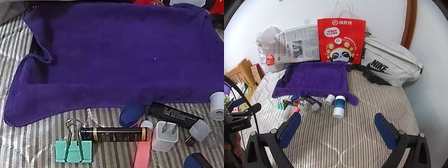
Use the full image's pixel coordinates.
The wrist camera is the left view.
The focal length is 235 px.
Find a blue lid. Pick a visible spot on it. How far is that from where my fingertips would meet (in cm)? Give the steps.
Where the fingertips would meet: pixel (85, 148), depth ~ 13.1 cm
Blue lid: pixel (132, 113), depth ~ 26.6 cm
Forward = object depth - fingertip depth = 26.6 - 13.1 = 13.5 cm
Right of the fingertips ~ 5.4 cm
Down from the fingertips ~ -0.5 cm
Distance = sqrt(forward**2 + right**2 + down**2) = sqrt(13.5**2 + 5.4**2 + (-0.5)**2) = 14.5 cm
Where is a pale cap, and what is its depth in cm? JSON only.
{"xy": [200, 131], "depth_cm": 26.1}
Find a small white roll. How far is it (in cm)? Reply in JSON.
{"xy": [220, 106], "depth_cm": 28.3}
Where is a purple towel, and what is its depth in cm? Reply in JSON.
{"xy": [120, 55], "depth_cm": 37.3}
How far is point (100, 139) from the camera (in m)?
0.268
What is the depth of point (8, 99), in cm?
29.6
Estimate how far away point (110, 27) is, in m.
0.425
